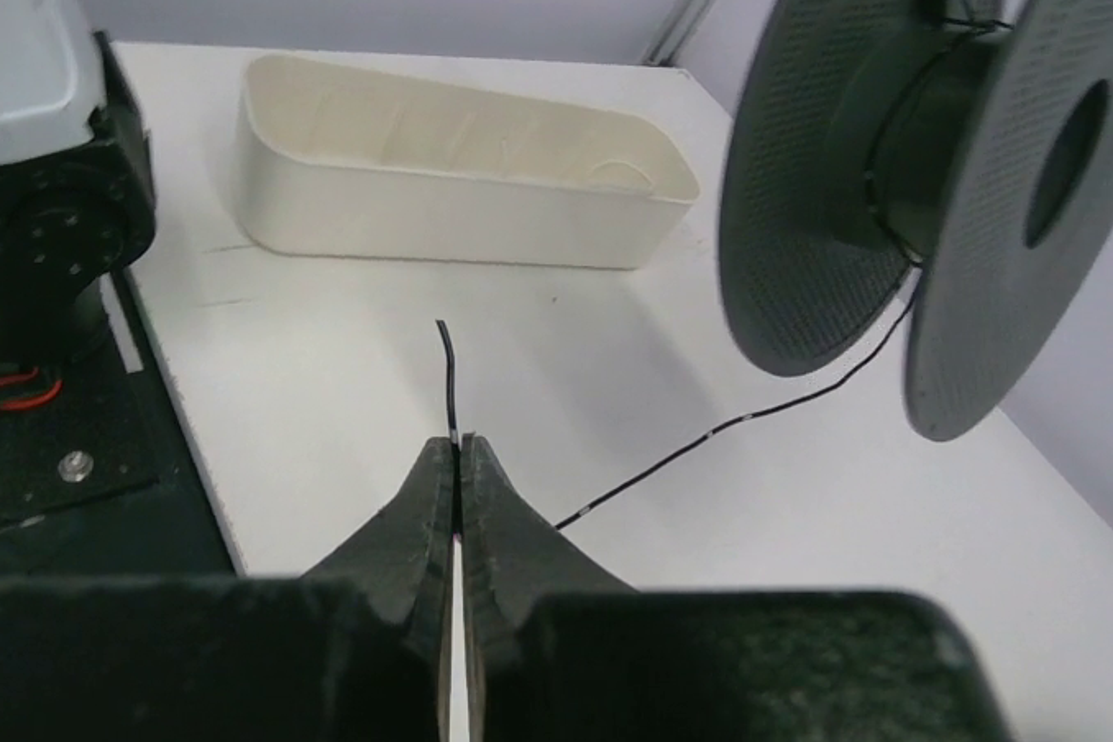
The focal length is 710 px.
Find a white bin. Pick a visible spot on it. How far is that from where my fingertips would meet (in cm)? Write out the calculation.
Where the fingertips would meet: pixel (449, 440), depth ≈ 14.9 cm
White bin: pixel (388, 178), depth ≈ 41.6 cm
Forward = object depth - fingertip depth = 41.6 - 14.9 = 26.7 cm
Right of the fingertips ≈ -3.8 cm
Down from the fingertips ≈ -12.3 cm
Straight-line distance = √(forward² + right² + down²) = √(26.7² + (-3.8)² + (-12.3)²) = 29.6 cm
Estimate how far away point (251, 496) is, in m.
0.350
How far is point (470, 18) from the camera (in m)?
0.732
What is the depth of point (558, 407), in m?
0.459
